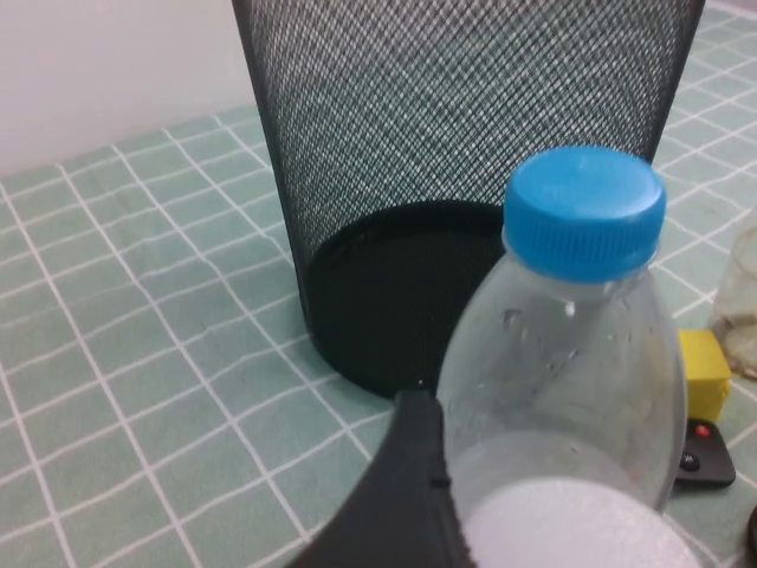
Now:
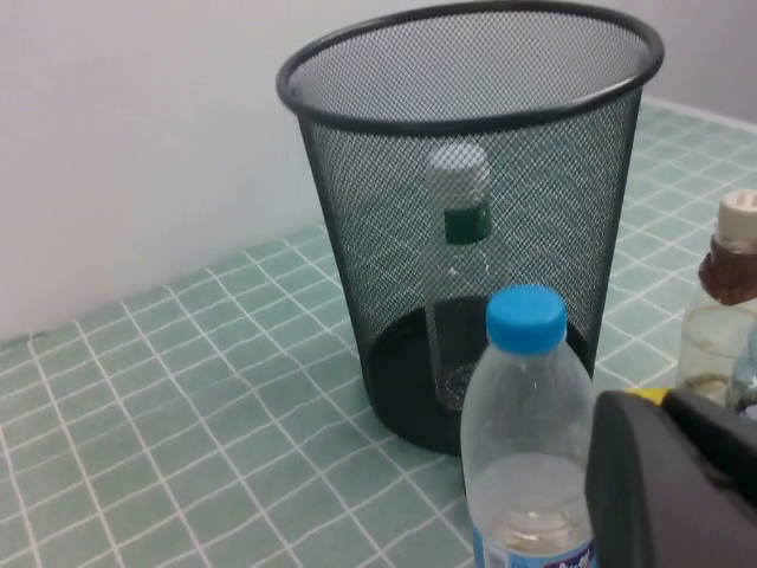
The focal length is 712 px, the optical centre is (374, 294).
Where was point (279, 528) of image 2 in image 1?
[168, 495]
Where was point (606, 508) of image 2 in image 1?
on the gripper
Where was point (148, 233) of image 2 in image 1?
[33, 92]
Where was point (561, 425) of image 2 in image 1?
[620, 409]
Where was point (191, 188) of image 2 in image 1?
[90, 36]
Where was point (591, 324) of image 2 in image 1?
hidden
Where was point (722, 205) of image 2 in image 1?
out of view
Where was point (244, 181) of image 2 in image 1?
[163, 33]
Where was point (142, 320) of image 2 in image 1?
[21, 204]
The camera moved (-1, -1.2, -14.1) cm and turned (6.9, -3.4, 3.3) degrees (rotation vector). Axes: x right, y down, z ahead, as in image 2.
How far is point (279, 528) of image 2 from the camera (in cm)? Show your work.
Match in image 1: (168, 495)
Lens distortion: small
Without the rotation = (168, 495) rotated by (-6.9, 3.4, -3.3) degrees = (220, 598)
Parallax in y = 598 - 528 = 70 px
Pixels from centre = 598 - 294 = 304 px
Depth = (focal length × move down - pixels from centre × move ahead) / parallax = (712 × (-1.2) - 304 × (-14.1)) / 70 = (-854.4 - (-4286.4)) / 70 = 3432 / 70 = 49.0 cm
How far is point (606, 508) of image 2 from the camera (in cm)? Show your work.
Match in image 1: it moves with the camera, so can't triangulate
Depth by eye ≈ 8.3 cm
